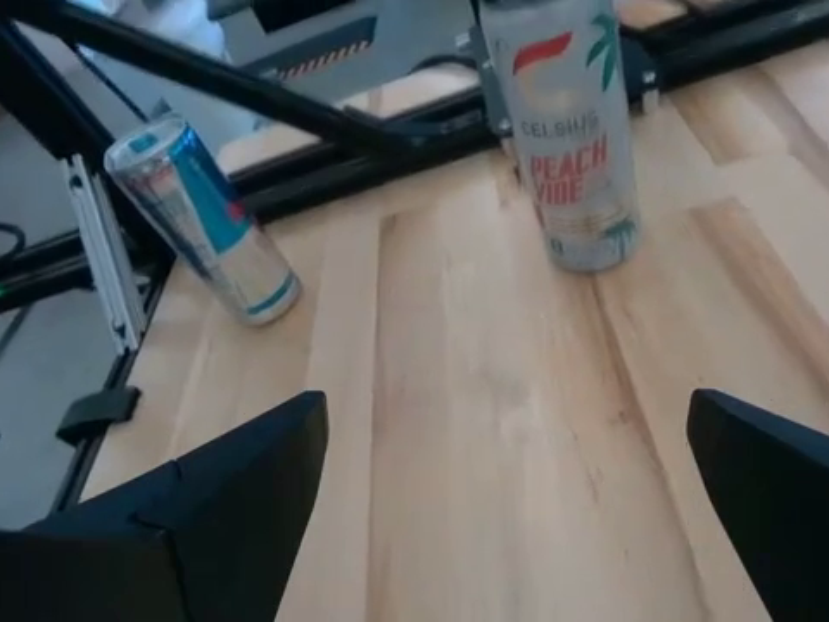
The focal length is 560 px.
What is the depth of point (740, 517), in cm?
9.1
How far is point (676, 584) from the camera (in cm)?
21.1
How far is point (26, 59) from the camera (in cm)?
36.8
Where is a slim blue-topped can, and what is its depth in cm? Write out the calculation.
Position in the image: (161, 165)
Opposite edges: (134, 131), (280, 314)
Apparent span = sqrt((280 - 134)^2 + (314 - 131)^2) = 234 px
True span: about 13.8 cm
Distance = focal length * true span / apparent span = 560 * 13.8 / 234 = 33.0 cm
